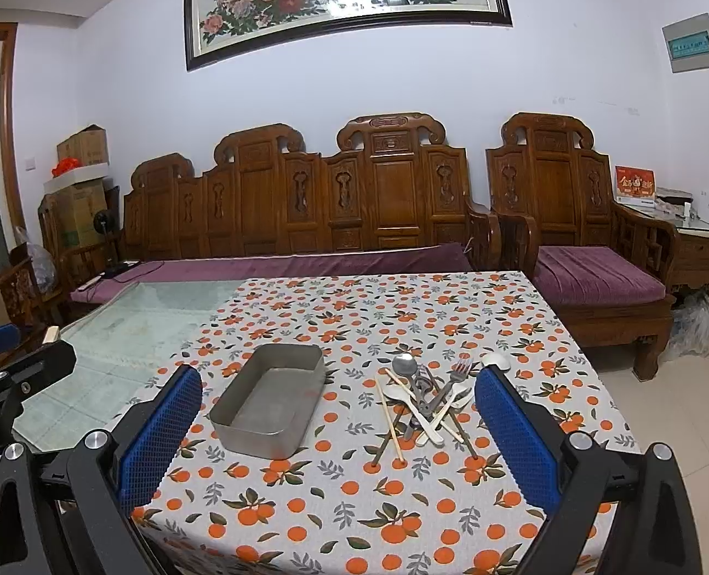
**Distance from camera to the spot at pixel (52, 213) minus distance to the spot at pixel (537, 487): what is it (m)?**
1.40 m.

**Distance from camera to the spot at pixel (371, 222) minus distance to the spot at pixel (185, 346): what is it (m)?**
0.90 m.

**Next, the distance between the spot at pixel (185, 346) and the spot at pixel (537, 487). Measure in m.**
0.75 m.

